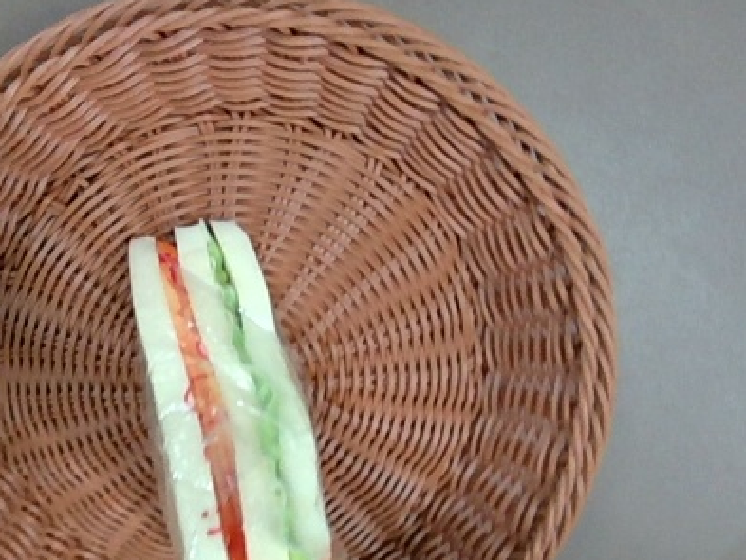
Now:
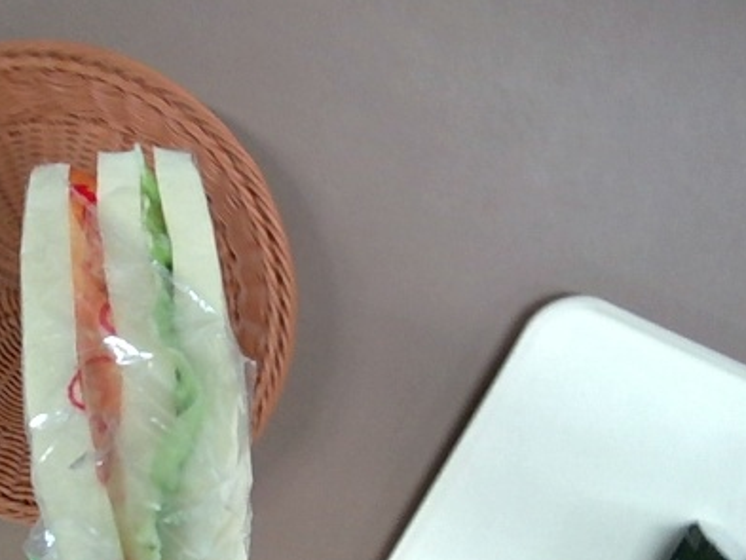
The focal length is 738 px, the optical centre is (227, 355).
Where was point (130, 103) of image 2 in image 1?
[438, 127]
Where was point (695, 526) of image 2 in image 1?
out of view
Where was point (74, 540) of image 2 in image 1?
moved
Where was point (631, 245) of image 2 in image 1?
out of view
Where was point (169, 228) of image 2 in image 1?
moved
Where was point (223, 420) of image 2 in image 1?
moved
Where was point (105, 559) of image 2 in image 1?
moved
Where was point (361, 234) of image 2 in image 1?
[652, 375]
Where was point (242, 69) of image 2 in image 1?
[567, 117]
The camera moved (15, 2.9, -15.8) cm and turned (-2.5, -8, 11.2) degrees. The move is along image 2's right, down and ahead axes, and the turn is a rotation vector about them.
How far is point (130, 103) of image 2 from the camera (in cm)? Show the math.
In image 1: (438, 127)
Lens distortion: small
Without the rotation = (438, 127) rotated by (2.5, 8, -11.2) degrees = (503, 30)
Disparity in x = 503 - 130 = 373 px
Pixels from centre = 503 - 227 = 276 px
Depth = (focal length * move right - pixels from centre * move ahead) / disparity = (738 * 15 - 276 * (-15.8)) / 373 = (11070 - (-4360.8)) / 373 = 15430.8 / 373 = 41.4 cm
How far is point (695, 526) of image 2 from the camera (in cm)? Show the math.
In image 1: out of view, so can't triangulate
Depth by eye ≈ 49.2 cm
